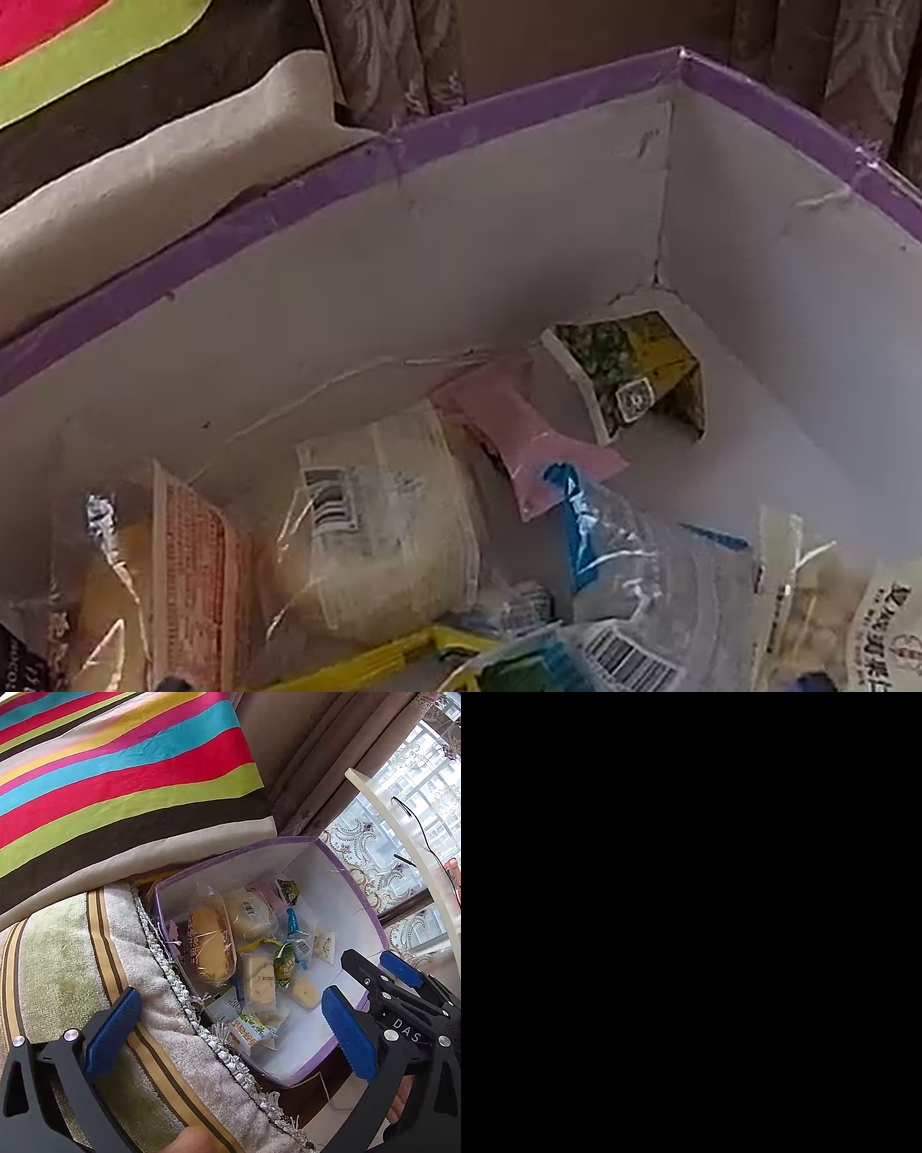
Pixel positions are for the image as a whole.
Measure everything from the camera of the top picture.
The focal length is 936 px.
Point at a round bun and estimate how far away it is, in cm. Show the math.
Position in the image: (373, 543)
Endpoints: (275, 565), (471, 499)
Apparent span = √((471 - 275)² + (565 - 499)²) = 207 px
True span ≈ 6.2 cm
Distance from the camera = focal length · true span / apparent span = 936 · 6.2 / 207 = 28.0 cm
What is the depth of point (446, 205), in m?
0.291
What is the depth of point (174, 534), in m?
0.261
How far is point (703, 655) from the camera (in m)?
0.251
